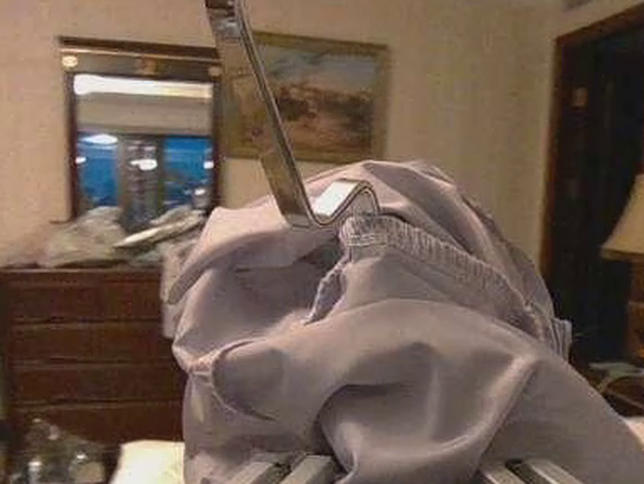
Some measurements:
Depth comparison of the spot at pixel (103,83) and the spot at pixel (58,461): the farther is the spot at pixel (103,83).
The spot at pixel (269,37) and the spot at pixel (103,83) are 0.84 meters apart.
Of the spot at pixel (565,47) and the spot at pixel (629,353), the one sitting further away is the spot at pixel (565,47).
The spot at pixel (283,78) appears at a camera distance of 3.46 meters.
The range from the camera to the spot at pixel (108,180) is 3.26 meters.
